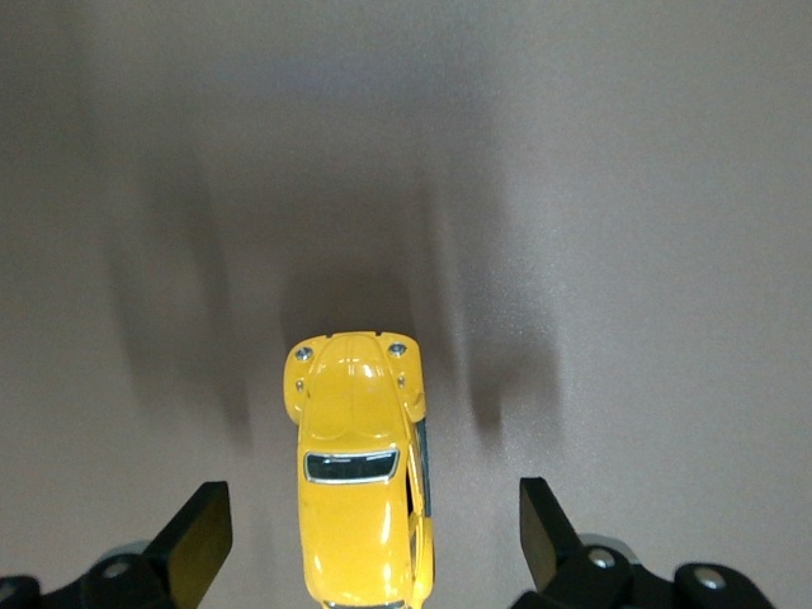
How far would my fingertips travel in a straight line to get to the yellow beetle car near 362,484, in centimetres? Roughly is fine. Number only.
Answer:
3
